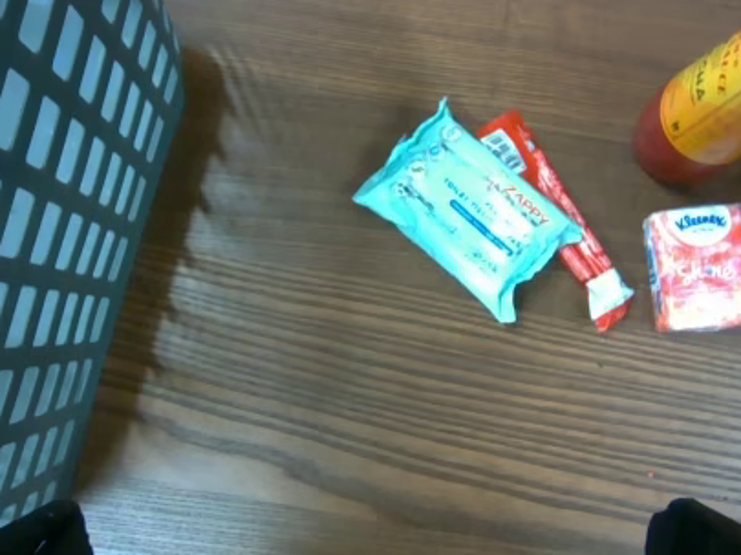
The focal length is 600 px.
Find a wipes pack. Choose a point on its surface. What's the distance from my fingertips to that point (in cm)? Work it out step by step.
Where the fingertips would meet: pixel (372, 532), depth: about 9.5 cm
Wipes pack: pixel (443, 191), depth: about 35.9 cm
Forward = object depth - fingertip depth = 35.9 - 9.5 = 26.4 cm
Right of the fingertips: about 4.0 cm
Down from the fingertips: about -11.2 cm
Total distance = sqrt(forward^2 + right^2 + down^2) = sqrt(26.4^2 + 4.0^2 + (-11.2)^2) = 29.0 cm
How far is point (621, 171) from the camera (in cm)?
38.8
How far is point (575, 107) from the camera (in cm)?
39.0
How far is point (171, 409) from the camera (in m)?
0.39
